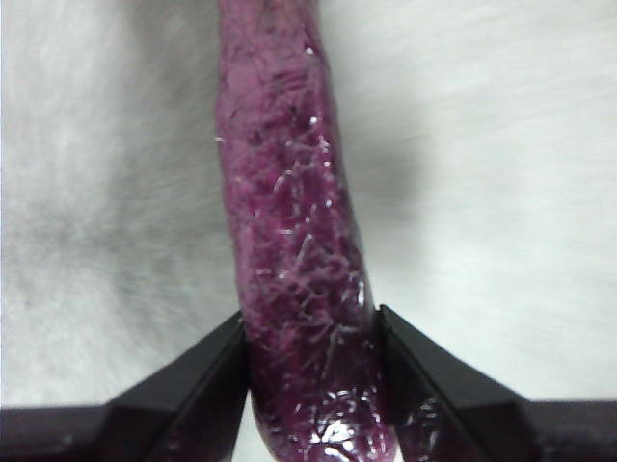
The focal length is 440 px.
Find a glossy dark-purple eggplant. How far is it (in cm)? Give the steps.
Location: (298, 261)
Edges: (234, 243), (353, 222)
Apparent size = sqrt((353 - 234)^2 + (243 - 222)^2) = 121 px
Physical size: about 3.1 cm
Distance from the camera = focal length * physical size / apparent size = 440 * 3.1 / 121 = 11.3 cm
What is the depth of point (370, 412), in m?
0.105
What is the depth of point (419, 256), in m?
0.184
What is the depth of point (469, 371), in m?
0.090
